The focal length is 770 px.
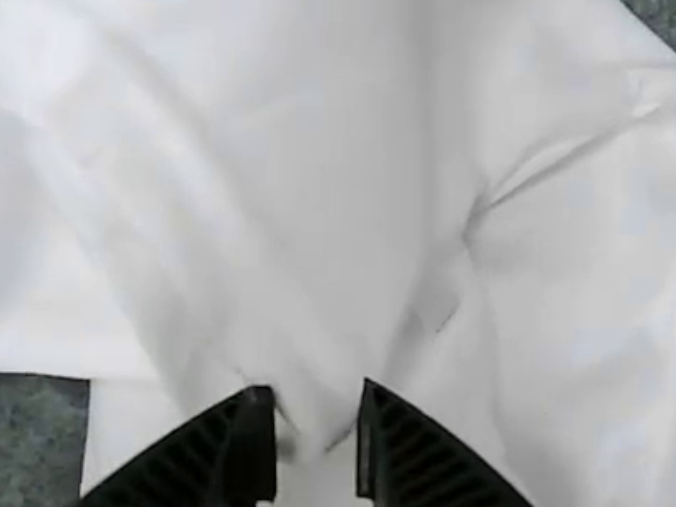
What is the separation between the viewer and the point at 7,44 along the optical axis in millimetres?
151

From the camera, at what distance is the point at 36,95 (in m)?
0.152

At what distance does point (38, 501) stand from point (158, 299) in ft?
0.161

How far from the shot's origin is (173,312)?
15.3 cm

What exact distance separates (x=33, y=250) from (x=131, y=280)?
0.066 ft

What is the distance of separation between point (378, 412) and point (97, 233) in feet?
0.224

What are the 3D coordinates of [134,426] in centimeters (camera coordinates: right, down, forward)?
(-4.1, 3.5, 15.2)

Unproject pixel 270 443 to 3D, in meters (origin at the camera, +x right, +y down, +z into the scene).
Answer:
(-0.011, 0.031, 0.125)

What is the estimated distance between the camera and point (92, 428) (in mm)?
153

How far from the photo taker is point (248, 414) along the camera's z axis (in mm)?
123

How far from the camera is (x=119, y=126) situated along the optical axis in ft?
0.503

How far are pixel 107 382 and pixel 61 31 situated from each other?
70 millimetres

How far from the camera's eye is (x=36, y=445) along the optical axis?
155 mm

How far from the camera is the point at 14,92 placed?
0.152 metres

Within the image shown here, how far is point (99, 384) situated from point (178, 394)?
0.052 ft

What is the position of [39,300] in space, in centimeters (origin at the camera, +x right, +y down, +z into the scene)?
(-5.9, 0.9, 15.0)

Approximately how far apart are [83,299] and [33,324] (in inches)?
0.43

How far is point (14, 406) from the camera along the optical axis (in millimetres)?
154
